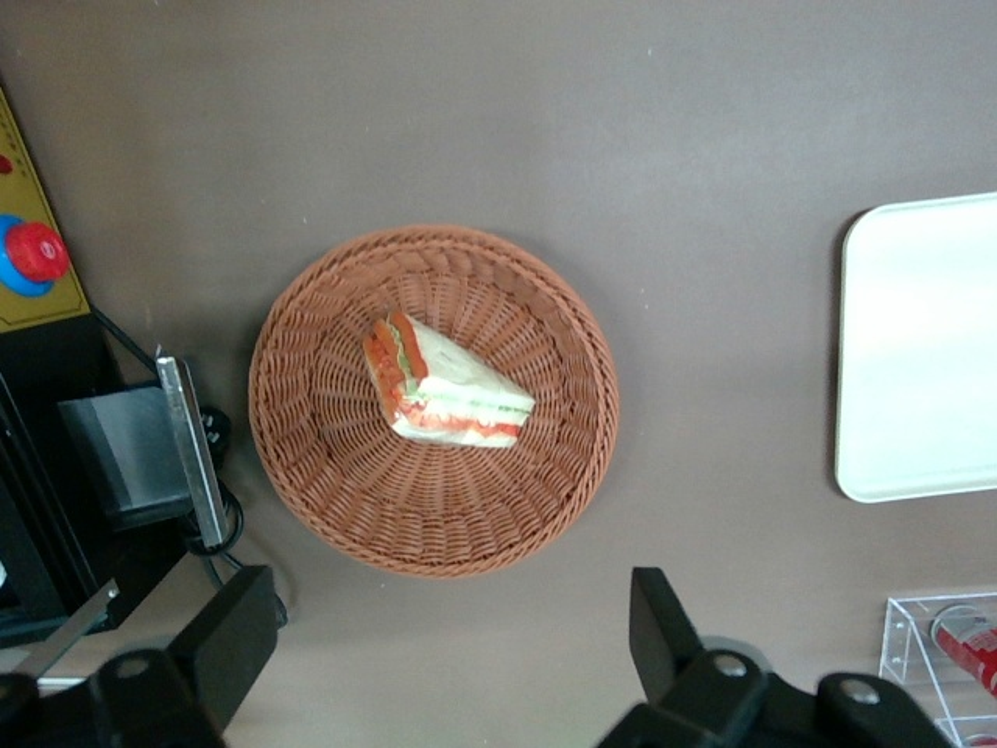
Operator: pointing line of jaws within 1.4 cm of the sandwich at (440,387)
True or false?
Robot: false
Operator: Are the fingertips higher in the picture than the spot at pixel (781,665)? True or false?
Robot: true
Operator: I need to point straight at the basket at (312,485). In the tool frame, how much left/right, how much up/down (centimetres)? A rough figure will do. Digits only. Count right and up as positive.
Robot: -15, -9
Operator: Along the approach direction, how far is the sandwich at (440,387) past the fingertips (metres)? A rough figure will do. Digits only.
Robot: 0.24
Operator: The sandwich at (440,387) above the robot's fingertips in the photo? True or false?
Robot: true
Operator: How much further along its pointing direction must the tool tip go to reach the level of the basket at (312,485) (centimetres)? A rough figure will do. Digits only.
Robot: 34
